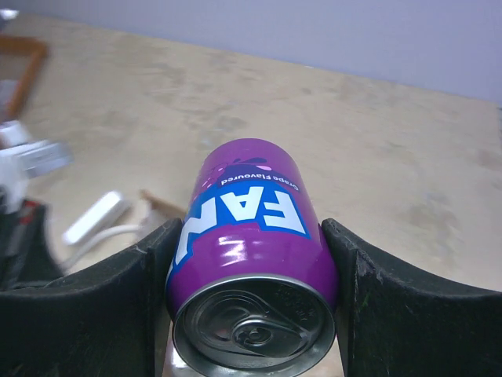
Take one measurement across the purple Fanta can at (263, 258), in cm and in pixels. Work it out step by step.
True size ≈ 5.7 cm
Endpoints: (174, 258), (331, 258)
Size in the image = 331 − 174 = 157 px
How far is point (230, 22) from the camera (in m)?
0.62
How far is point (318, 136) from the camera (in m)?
0.60
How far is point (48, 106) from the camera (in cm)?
60.7
